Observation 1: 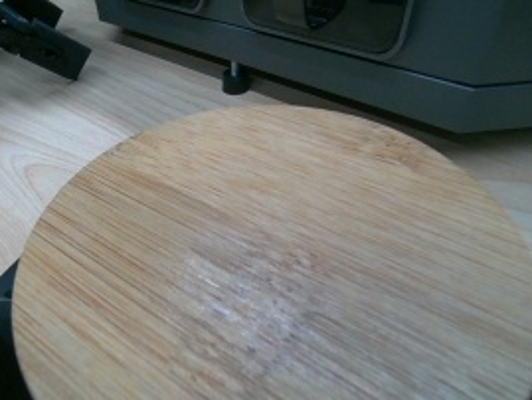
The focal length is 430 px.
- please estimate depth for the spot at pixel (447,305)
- 65mm from the camera.
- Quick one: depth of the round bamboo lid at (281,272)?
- I'd say 68mm.
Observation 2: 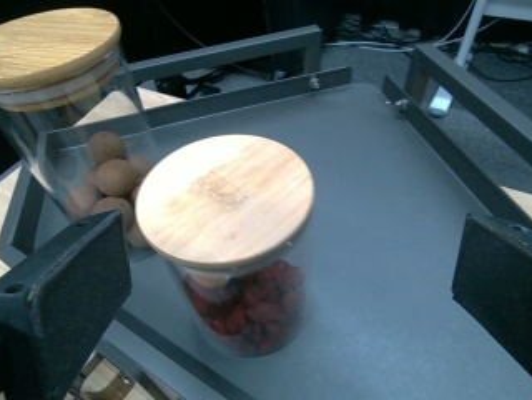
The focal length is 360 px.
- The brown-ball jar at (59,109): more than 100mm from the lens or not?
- yep
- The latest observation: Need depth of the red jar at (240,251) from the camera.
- Its depth is about 117mm.
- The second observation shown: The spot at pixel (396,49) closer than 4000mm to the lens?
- yep
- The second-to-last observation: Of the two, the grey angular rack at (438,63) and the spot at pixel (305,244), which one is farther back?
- That would be the grey angular rack at (438,63).
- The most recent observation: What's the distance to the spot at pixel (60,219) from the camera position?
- That's 251mm.
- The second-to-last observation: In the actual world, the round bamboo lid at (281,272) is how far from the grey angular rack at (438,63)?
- Close to 145mm.
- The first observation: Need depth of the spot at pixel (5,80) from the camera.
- 277mm, roughly.
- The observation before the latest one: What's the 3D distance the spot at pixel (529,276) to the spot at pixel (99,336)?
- ~65mm
